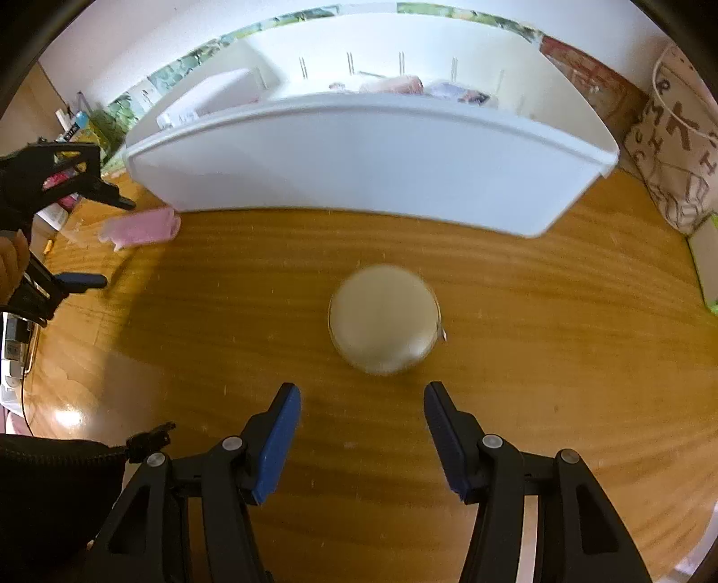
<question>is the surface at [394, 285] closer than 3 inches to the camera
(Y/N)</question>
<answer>N</answer>
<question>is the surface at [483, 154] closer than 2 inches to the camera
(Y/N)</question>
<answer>N</answer>
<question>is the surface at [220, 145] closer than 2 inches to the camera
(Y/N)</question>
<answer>N</answer>
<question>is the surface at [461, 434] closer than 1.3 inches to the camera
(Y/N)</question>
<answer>N</answer>
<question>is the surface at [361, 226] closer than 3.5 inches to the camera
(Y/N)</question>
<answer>N</answer>
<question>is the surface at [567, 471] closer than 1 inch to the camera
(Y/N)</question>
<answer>N</answer>
